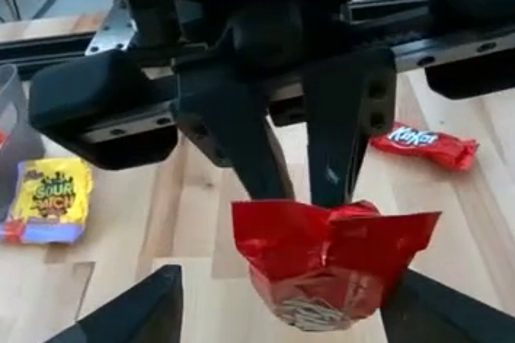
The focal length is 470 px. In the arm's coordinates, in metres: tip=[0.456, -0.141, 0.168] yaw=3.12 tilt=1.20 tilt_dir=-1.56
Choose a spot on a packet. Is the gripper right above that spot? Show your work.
Packet: pixel (330, 263)
Spot straight below the gripper: (283, 283)
Offset right in the picture ≈ 0.009 m
Offset up in the picture ≈ -0.008 m (measured parallel to the ground, though from here the point appears above the landing spot)
Picture right, in the arm's axes = (cos(yaw), sin(yaw)) = (cos(3.12), sin(3.12)) = (-1.000, 0.022)
Picture up, in the arm's axes = (-sin(yaw), cos(yaw)) = (-0.022, -1.000)
Move = offset right × picture right + offset up × picture up = 0.009 × (-1.000, 0.022) + (-0.008) × (-0.022, -1.000) = (-0.009, 0.008) m
Target = tip + move = (0.456, -0.141) + (-0.009, 0.008) = (0.447, -0.133) m
Distance to move = √((-0.009)² + 0.008²) = 0.012 m
Lined up (within 0.02 m)? 0.012 < 0.02, so yes
